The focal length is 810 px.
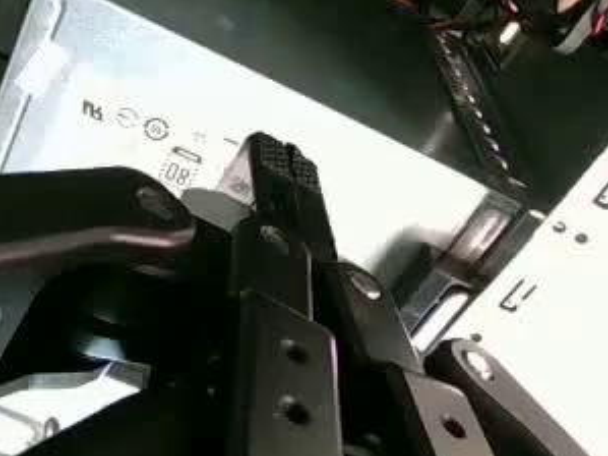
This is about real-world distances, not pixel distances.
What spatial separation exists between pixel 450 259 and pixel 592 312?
9.89 inches

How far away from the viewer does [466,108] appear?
0.27 meters

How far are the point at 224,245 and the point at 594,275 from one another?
1.162 ft

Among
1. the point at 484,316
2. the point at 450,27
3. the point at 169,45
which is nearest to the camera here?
the point at 169,45

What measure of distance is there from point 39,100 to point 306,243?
104mm

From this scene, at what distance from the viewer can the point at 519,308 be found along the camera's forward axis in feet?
0.74

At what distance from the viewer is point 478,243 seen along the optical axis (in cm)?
22.9

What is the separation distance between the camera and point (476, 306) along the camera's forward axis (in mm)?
224

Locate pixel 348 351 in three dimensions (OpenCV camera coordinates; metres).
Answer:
(0.006, 0.017, 0.109)

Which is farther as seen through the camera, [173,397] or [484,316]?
[484,316]

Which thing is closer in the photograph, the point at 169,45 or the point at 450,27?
the point at 169,45

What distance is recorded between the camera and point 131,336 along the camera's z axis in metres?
0.11

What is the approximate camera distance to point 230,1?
0.777 feet

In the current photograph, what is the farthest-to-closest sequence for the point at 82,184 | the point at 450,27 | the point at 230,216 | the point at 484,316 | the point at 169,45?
1. the point at 450,27
2. the point at 484,316
3. the point at 169,45
4. the point at 230,216
5. the point at 82,184

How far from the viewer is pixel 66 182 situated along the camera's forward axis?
0.345 ft

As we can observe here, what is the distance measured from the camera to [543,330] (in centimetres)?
45.6

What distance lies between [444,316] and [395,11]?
0.15m

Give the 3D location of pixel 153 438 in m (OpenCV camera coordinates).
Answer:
(-0.015, 0.021, 0.081)

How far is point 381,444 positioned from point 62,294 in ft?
0.15

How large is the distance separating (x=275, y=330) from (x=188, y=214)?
0.093 ft

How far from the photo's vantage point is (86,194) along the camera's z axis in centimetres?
10.5

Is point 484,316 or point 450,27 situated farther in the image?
point 450,27

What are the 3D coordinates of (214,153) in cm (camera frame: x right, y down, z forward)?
(-2.4, -2.0, 21.3)
